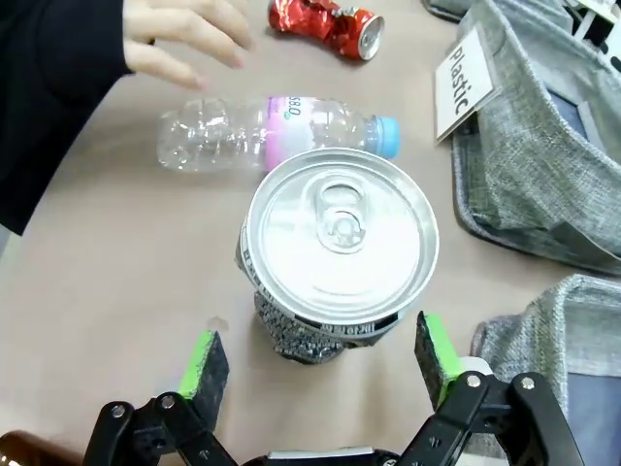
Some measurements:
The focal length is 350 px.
Comparing the spot at <43, 371> and the upright Pepsi can at <341, 238>, the more distant object is the spot at <43, 371>.
In camera coordinates, the spot at <54, 14> has a depth of 13.4 centimetres.
Between the upright Pepsi can at <341, 238> and the spot at <447, 93>, the distance is 26.6 centimetres.
The distance from the camera to the spot at <371, 240> exceeds that to the spot at <184, 449> by 2.2 centimetres.
Comparing how far the spot at <447, 93> and the spot at <583, 392> are from the camera, the nearer is the spot at <583, 392>.
The spot at <238, 202> lies at roughly 24.9 centimetres from the camera.
The vector from the spot at <184, 449> to the spot at <43, 371> has a length of 18.8 centimetres.
From the spot at <371, 240> to the spot at <238, 202> it is 17.0 centimetres.
